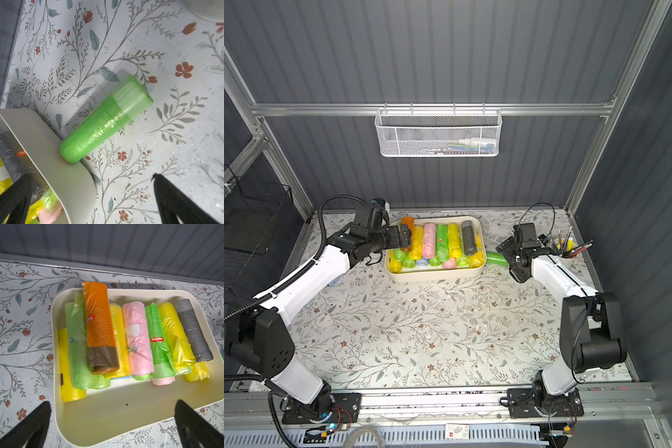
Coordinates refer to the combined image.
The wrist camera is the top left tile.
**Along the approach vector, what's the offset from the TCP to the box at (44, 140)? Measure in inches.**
Looks like 4 in.

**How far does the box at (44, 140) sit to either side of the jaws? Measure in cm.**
About 9 cm left, I think.

